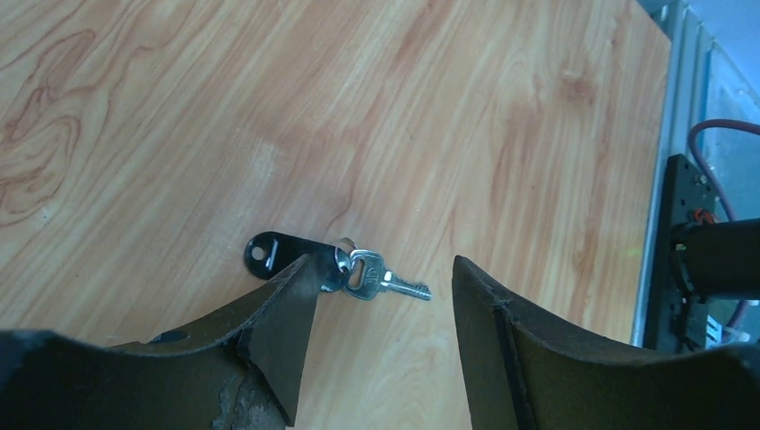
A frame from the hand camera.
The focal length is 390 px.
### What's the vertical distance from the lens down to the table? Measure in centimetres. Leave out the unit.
17.9

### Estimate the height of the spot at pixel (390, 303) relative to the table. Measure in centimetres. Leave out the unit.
0.0

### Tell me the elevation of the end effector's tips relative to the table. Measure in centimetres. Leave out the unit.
4.7

